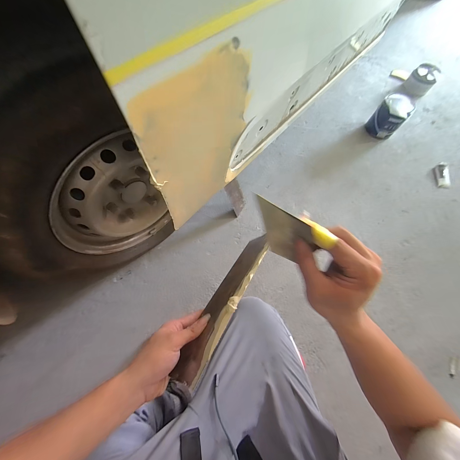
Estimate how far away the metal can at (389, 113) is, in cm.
102.4
